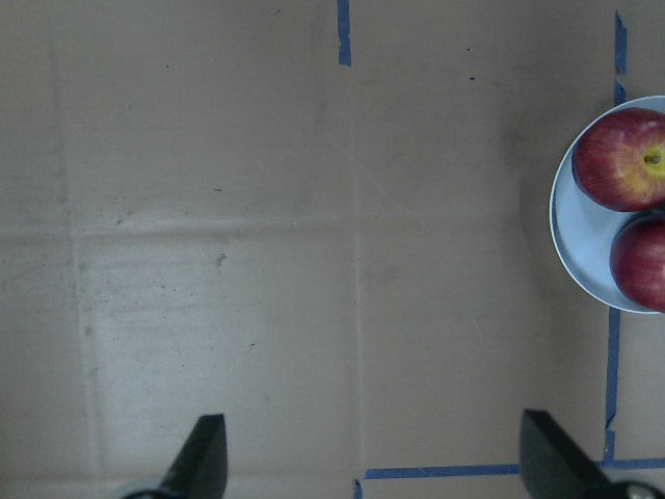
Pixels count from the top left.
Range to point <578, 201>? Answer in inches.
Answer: Maybe 16.4 inches.
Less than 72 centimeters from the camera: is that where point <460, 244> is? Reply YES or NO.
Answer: YES.
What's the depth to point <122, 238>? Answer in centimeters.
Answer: It's 42.6 centimeters away.
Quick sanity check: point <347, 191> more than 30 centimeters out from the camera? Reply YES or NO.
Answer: YES.
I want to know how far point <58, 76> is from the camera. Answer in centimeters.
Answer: 41.1 centimeters or so.
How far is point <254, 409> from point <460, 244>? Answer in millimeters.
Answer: Around 241 millimeters, point to point.
